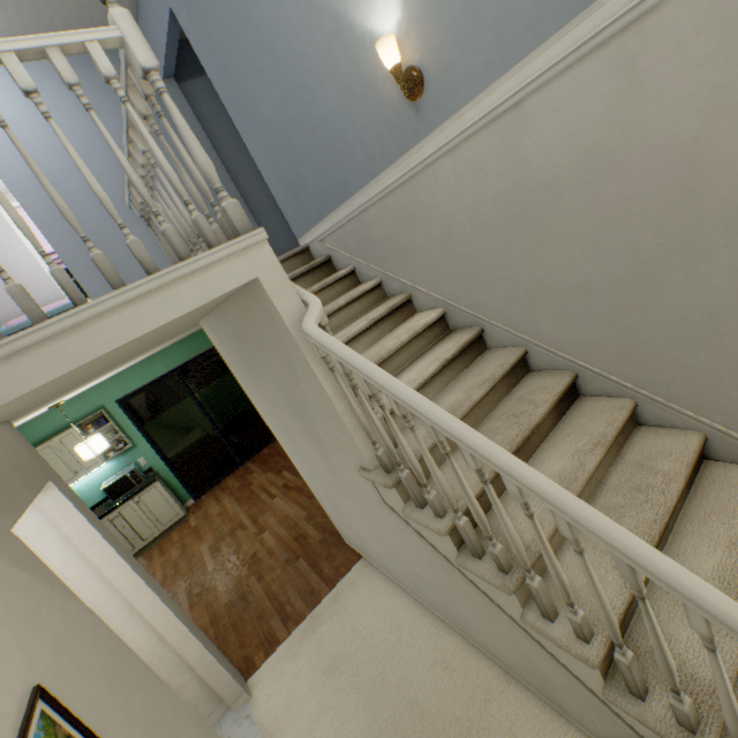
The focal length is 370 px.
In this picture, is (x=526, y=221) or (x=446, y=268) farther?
(x=446, y=268)

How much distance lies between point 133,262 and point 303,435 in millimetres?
2734

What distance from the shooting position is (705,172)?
1.31m

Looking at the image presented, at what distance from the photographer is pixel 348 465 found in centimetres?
213

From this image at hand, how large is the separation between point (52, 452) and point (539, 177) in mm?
6668

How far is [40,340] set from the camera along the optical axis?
118cm

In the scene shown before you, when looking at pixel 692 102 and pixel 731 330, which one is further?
pixel 731 330

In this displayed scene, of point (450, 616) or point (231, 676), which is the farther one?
point (231, 676)

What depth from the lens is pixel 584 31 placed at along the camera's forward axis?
52.5 inches

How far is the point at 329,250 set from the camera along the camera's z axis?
3.26m

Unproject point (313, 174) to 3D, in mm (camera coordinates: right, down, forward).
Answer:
(-434, -1509, 2865)

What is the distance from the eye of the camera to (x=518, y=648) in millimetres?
1769

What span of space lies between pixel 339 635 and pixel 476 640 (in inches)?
44.3

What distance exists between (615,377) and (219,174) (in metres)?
4.21

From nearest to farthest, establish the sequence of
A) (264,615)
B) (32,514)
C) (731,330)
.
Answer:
(731,330)
(32,514)
(264,615)

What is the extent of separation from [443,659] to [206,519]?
4467 millimetres

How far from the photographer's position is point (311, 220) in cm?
322

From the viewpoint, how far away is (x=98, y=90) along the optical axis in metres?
3.57

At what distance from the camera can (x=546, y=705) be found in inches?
74.4

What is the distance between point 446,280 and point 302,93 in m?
1.59

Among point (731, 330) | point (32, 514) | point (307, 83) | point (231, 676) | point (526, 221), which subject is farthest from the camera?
point (231, 676)

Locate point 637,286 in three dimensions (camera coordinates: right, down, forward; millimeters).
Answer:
(1208, -372, 1663)

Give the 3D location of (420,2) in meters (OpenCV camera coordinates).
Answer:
(0.23, -1.65, 1.67)
